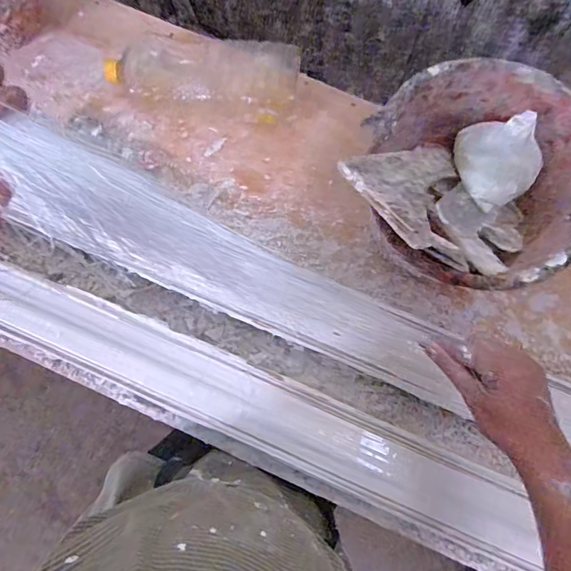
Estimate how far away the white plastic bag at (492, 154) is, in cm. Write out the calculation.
Endpoints: (458, 174), (541, 152)
Physical size: about 10.8 cm
Size in pixels = sqrt((541 - 458)^2 + (174 - 152)^2) = 86 px
Focal length: about 450 px
Depth = focal length * physical size / size in pixels = 450 * 10.8 / 86 = 56.5 cm
